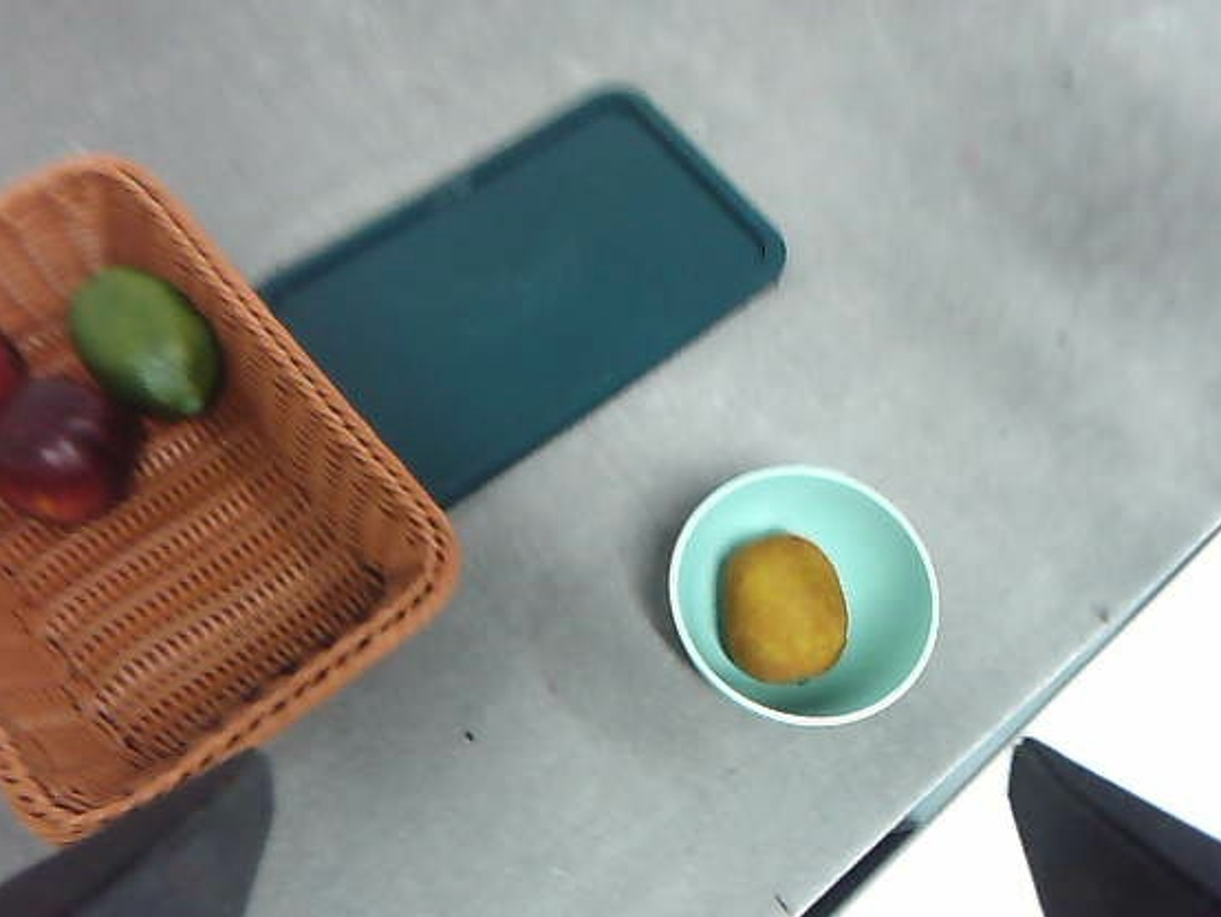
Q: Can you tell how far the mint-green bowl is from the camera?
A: 18.6 inches
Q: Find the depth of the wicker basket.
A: 17.8 inches
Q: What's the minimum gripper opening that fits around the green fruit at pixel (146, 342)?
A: 2.1 inches
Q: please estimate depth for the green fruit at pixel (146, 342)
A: 17.8 inches
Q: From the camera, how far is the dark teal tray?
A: 21.6 inches
